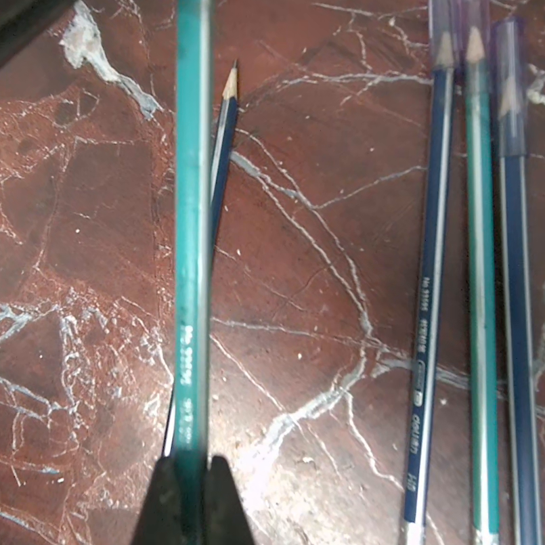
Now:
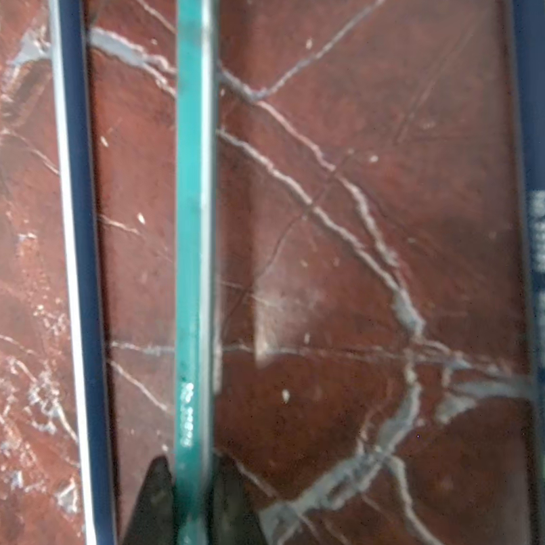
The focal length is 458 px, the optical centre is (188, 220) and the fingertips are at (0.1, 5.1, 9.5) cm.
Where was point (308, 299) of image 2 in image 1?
[319, 309]
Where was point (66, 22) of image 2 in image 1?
[224, 146]
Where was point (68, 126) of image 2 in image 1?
[203, 193]
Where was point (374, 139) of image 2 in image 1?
[363, 241]
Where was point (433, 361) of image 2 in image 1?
[373, 347]
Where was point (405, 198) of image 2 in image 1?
[373, 269]
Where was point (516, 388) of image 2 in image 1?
[407, 364]
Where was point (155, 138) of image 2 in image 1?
[255, 213]
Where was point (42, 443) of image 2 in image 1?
[143, 370]
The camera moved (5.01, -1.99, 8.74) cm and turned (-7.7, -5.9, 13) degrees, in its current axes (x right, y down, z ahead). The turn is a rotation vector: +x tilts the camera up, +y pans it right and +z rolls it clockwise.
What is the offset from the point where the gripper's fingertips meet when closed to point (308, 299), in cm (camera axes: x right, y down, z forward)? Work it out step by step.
Match in image 1: (319, 309)
Lens distortion: small, but non-square pixels can throw off triangulation
Depth: about 8.7 cm
Right of the camera = (x - centre x) * depth / focal length = (308 - 188) * 8.7 / 458 = 2.3 cm
Down from the camera = (y - centre y) * depth / focal length = (299 - 220) * 8.7 / 458 = 1.5 cm
From the fingertips = (right, down, depth) - fingertips = (2.3, 1.5, 8.7) - (0.1, 5.1, 9.5) = (2.2, -3.6, -0.8) cm
Is that point where the fingertips would close? no
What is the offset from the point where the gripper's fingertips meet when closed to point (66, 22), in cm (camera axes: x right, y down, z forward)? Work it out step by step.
Match in image 1: (224, 146)
Lens distortion: small
With the camera's turn undone = (224, 146) rotated by (7.7, 5.9, -13) degrees = (248, 68)
Disparity in x = 248 - 66 = 182 px
Pixels from centre = 248 - 188 = 60 px
Depth = (focal length * move right - pixels from centre * move ahead) / disparity = (458 * 5.01 - 60 * 8.74) / 182 = (2294.58 - 524.4) / 182 = 1770.18 / 182 = 9.7 cm
Right of the camera: about -2.6 cm
Down from the camera: about -3.9 cm
From the fingertips = (right, down, depth) - fingertips = (-2.6, -3.9, 9.7) - (0.1, 5.1, 9.5) = (-2.7, -9.0, 0.2) cm
Is that point where the fingertips would close? no
